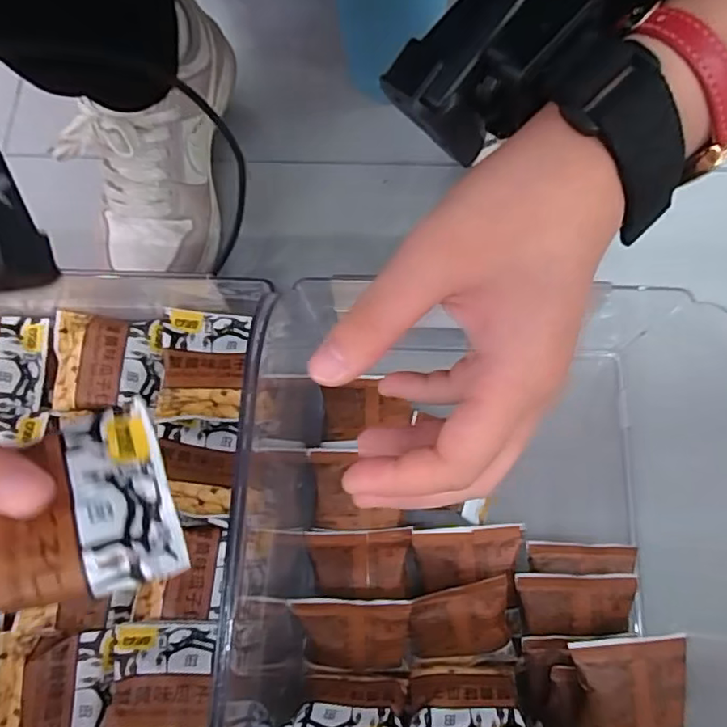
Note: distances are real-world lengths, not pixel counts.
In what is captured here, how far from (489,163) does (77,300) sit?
1.076 ft

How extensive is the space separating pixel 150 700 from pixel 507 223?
0.291m

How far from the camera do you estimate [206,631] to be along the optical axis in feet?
1.058

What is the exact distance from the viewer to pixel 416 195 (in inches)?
18.74

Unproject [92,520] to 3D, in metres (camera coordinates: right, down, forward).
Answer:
(-0.087, 0.051, 0.188)

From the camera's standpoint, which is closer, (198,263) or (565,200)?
(565,200)

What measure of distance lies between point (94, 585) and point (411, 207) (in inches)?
14.91

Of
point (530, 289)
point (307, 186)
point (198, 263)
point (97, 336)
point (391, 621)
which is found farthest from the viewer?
point (307, 186)

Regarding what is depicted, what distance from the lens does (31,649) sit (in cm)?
32.5

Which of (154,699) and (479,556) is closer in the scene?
(154,699)

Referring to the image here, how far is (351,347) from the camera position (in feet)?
0.578

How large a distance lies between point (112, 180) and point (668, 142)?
1.250ft

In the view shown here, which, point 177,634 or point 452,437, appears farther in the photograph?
point 177,634

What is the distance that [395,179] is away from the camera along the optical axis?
0.483m

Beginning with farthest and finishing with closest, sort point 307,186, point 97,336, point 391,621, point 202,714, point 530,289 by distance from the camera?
point 307,186
point 97,336
point 391,621
point 202,714
point 530,289

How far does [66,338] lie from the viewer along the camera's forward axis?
15.42 inches

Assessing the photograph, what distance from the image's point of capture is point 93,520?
0.187 meters

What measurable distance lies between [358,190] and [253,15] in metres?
0.237

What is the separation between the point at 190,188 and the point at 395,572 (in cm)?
31.1

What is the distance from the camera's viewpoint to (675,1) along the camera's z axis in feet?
0.525

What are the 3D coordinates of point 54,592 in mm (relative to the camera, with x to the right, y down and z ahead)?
(-91, 69, 173)

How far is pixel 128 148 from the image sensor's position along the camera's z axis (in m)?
0.393

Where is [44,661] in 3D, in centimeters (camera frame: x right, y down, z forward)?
(-17.7, 16.7, 32.3)
